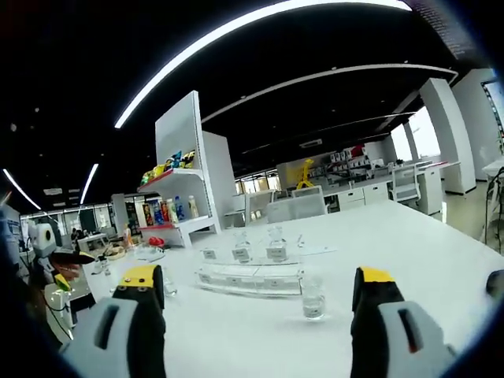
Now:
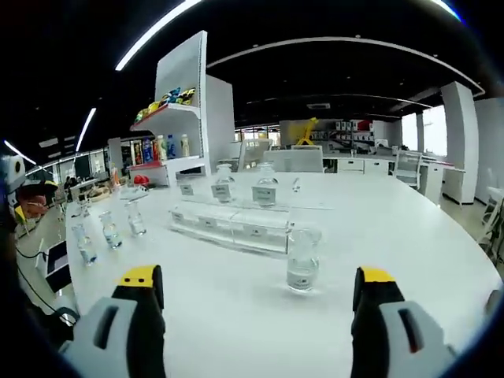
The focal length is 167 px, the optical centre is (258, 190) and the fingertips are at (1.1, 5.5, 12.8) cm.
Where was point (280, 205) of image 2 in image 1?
[291, 258]
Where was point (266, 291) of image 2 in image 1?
[289, 323]
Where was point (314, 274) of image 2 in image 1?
[323, 305]
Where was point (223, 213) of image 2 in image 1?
[245, 271]
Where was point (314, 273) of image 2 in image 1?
[323, 304]
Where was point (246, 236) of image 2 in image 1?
[267, 287]
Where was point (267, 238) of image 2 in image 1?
[284, 285]
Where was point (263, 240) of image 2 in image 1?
[281, 288]
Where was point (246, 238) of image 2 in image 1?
[267, 288]
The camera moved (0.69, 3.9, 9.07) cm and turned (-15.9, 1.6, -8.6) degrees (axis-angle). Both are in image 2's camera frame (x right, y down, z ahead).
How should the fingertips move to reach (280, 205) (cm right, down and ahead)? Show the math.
Match in image 1: (291, 258)
Lens distortion: small
Without the rotation = (291, 258) rotated by (15.9, -1.6, 8.6) degrees = (278, 212)
Parallax in y = 212 - 205 = 7 px, too small to triangulate
Estimated depth: about 33.7 cm
Right of the camera = (x - centre x) * depth / focal length = (280 - 258) * 33.7 / 167 = 4.4 cm
Down from the camera = (y - centre y) * depth / focal length = (205 - 190) * 33.7 / 167 = 3.0 cm
Offset = (right, down, depth) - fingertips = (4.4, 3.0, 33.7) - (1.1, 5.5, 12.8) = (3.3, -2.5, 20.9) cm
Is that point where the fingertips would close? no
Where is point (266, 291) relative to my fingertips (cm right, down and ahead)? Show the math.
Match in image 1: (289, 323)
Lens distortion: too large to triangulate
Estimated depth: about 20.7 cm
Right of the camera: about 1.1 cm
Down from the camera: about 14.6 cm
Offset = (right, down, depth) - fingertips = (1.1, 14.6, 20.7) - (1.1, 5.5, 12.8) = (0.0, 9.1, 7.9) cm
Is that point where the fingertips would close? no
